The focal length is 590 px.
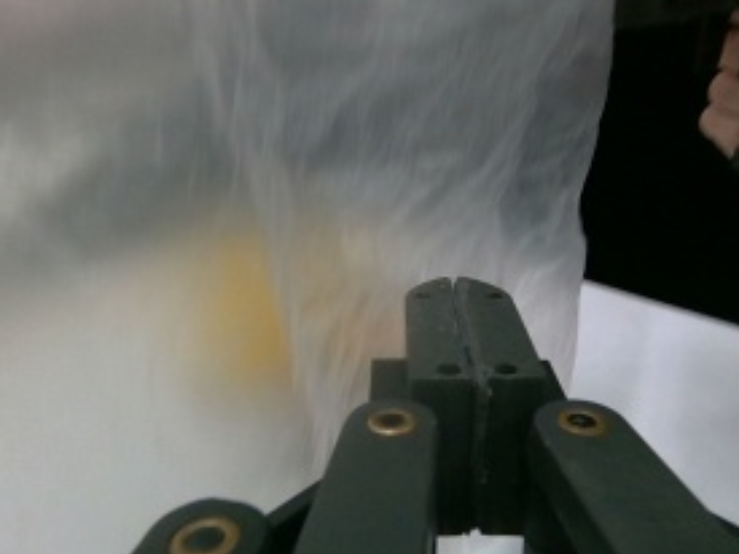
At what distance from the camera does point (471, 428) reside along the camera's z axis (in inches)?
3.18

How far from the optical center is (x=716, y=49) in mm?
280

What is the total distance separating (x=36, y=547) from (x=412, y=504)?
1.175ft

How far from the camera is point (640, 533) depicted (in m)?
0.05

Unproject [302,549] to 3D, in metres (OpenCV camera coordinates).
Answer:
(-0.006, 0.024, 0.051)

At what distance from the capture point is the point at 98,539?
0.34 meters

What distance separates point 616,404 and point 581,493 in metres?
0.39

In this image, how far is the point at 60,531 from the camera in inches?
13.40

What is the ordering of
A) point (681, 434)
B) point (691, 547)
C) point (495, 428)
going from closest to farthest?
point (691, 547) < point (495, 428) < point (681, 434)

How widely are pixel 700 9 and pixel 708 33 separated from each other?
5.3 cm

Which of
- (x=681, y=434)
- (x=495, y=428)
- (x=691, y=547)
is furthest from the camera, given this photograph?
(x=681, y=434)

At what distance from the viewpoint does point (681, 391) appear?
42.4cm

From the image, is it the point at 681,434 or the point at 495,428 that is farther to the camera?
the point at 681,434

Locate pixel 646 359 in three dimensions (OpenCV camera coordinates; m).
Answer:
(0.223, 0.066, 0.457)

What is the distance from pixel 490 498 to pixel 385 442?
0.075 ft

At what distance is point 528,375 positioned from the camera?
79mm

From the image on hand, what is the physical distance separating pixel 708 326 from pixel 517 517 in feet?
1.65

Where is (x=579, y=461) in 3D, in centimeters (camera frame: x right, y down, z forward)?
(2.3, 2.0, 6.3)

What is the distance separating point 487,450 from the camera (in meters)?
0.08

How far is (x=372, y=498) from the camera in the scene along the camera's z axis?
0.191ft

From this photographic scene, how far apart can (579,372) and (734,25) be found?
0.26m
